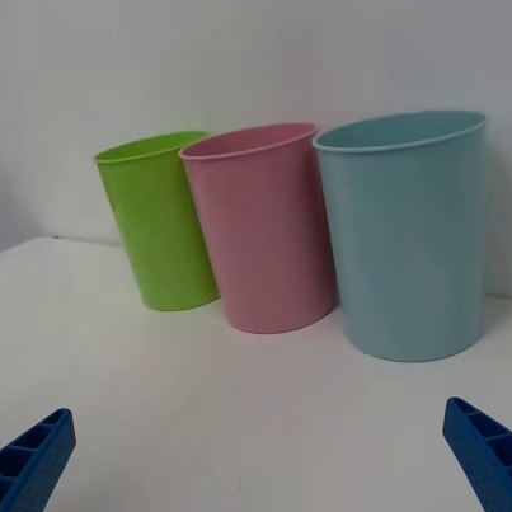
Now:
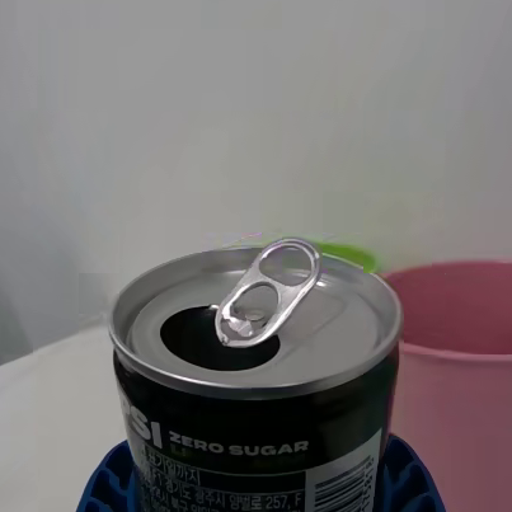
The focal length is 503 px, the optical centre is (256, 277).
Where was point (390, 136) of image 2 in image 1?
[212, 50]
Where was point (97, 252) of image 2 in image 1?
[27, 168]
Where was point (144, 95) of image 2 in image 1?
[48, 33]
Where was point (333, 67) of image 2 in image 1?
[173, 5]
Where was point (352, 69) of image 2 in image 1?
[184, 6]
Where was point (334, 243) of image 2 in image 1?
[191, 128]
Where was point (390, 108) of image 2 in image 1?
[209, 31]
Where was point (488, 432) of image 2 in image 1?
[242, 195]
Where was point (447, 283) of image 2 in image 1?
[248, 138]
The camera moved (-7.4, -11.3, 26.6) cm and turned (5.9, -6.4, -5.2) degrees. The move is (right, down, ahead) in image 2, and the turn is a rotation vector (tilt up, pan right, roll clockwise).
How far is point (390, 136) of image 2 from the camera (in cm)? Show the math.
In image 1: (212, 50)
Lens distortion: small
Corrected for the turn = (212, 50) rotated by (-5.9, 6.4, 5.2) degrees = (287, 110)
Shift in x = 287 - 390 = -103 px
Pixels from centre = 287 - 256 = 31 px
Depth = (focal length × move right - pixels from centre × move ahead) / shift = (503 × (-7.4) - 31 × 26.6) / (-103) = (-3722.2 - 824.6) / (-103) = -4546.8 / (-103) = 44.1 cm
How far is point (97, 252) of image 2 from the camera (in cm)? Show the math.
In image 1: (27, 168)
Lens distortion: small
Corrected for the turn = (27, 168) rotated by (-5.9, 6.4, 5.2) degrees = (103, 208)
Shift in y = 208 - 252 = -44 px
Pixels from centre = 208 - 277 = -69 px
Depth = (focal length × move down - pixels from centre × move ahead) / shift = (503 × (-11.3) - (-69) × 26.6) / (-44) = (-5683.9 - (-1835.4)) / (-44) = -3848.5 / (-44) = 87.5 cm
